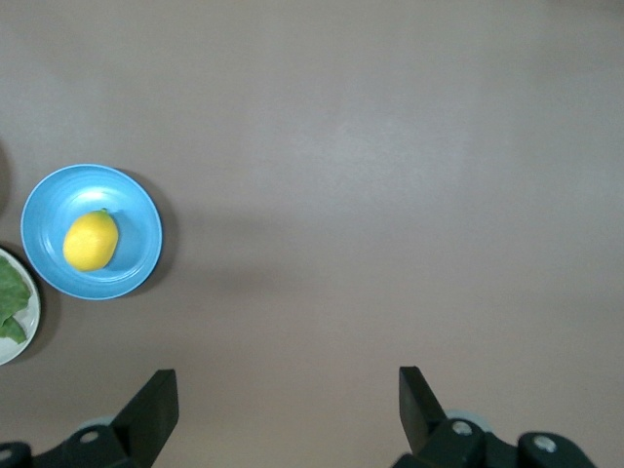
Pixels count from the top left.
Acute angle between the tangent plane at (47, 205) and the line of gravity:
69 deg
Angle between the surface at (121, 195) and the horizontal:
5 deg
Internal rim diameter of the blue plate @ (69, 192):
0.186 metres
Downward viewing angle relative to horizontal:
83 deg
